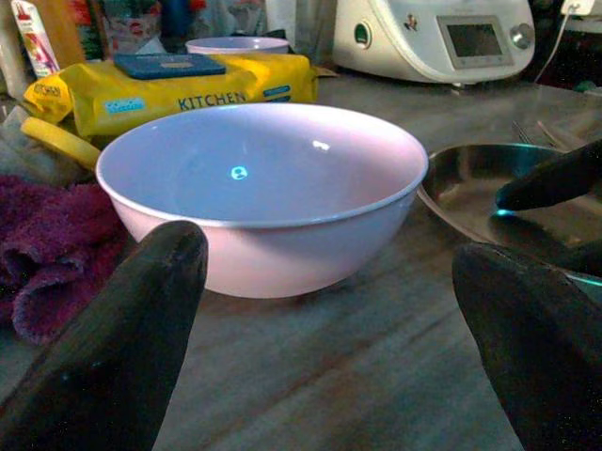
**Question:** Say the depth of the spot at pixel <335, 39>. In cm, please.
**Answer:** Maybe 64.8 cm.

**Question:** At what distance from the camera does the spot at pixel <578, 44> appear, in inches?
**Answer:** Maybe 28.7 in.

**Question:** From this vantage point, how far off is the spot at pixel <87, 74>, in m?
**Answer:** The spot at pixel <87, 74> sits about 0.294 m away.

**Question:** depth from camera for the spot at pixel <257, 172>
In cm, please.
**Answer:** Depth: 22.6 cm.

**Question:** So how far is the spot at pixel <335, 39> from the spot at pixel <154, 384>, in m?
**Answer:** Around 0.684 m, point to point.

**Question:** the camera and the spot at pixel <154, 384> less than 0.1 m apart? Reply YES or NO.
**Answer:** YES

